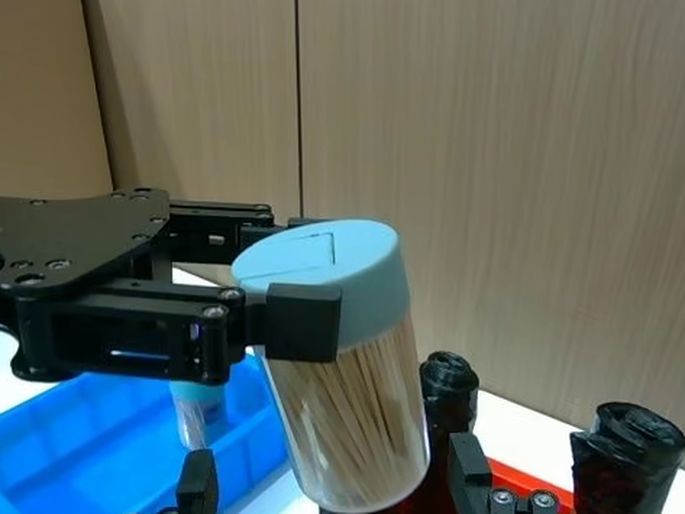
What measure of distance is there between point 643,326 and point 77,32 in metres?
0.79

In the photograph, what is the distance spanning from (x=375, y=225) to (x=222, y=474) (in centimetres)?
33.1

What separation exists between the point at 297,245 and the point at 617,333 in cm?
43.0

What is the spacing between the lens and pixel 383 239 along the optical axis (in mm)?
163

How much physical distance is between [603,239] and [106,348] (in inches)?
17.96

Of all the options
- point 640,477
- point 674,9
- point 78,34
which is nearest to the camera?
point 640,477

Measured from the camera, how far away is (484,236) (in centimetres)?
55.7

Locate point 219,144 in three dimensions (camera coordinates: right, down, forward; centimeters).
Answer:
(-15.8, -14.5, 73.3)

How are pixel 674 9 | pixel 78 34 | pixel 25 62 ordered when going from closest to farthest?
pixel 674 9 → pixel 25 62 → pixel 78 34

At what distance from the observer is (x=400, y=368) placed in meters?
0.16

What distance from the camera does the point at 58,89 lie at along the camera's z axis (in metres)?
0.79

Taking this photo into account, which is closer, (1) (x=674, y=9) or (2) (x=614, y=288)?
(1) (x=674, y=9)

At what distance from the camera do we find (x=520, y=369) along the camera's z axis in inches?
22.85

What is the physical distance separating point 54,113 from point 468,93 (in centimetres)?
58.4

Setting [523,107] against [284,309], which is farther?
[523,107]

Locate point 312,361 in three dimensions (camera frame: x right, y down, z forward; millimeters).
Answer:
(-8, 26, 142)

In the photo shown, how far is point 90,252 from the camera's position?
143mm

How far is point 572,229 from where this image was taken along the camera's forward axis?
50.4 cm

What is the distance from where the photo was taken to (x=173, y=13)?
27.78 inches

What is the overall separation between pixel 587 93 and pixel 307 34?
289 mm

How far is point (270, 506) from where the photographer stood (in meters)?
0.46

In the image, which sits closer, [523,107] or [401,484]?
[401,484]

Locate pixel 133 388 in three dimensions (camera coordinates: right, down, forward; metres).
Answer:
(-0.205, 0.129, 0.546)
